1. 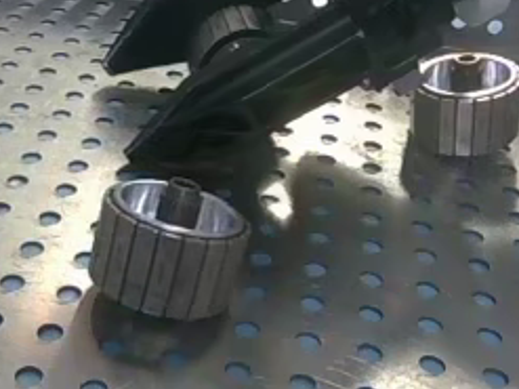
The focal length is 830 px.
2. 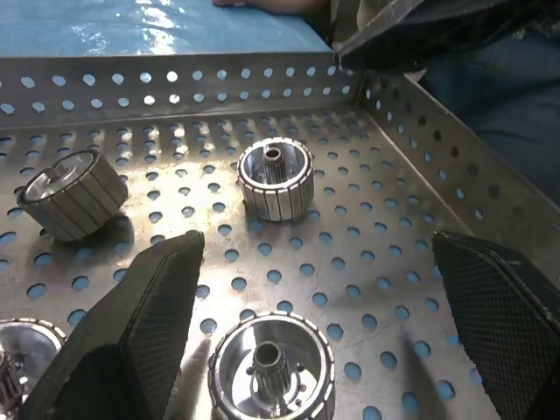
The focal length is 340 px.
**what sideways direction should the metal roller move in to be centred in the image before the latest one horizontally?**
Right

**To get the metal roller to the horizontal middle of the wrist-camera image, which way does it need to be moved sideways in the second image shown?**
Right

